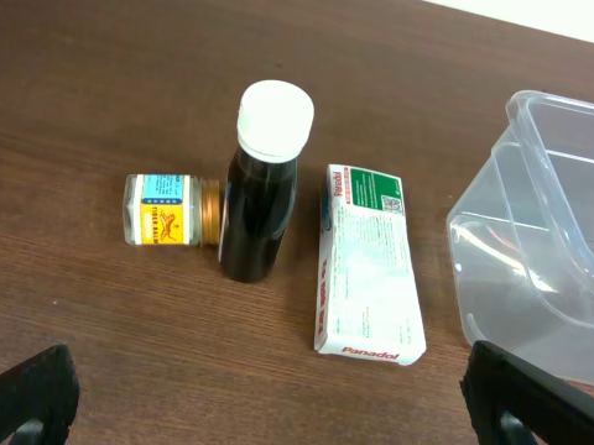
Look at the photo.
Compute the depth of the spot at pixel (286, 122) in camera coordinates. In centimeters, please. The depth is 15.9 cm.
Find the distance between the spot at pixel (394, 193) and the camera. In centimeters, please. Around 26.3 cm.
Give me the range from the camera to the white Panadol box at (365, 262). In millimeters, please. It's about 226 mm away.
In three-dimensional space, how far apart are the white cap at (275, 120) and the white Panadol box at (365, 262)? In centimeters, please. About 10.3 cm, straight-line.
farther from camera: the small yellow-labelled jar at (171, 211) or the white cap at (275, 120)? My answer is the small yellow-labelled jar.
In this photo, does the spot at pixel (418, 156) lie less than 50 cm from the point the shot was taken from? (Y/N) Y
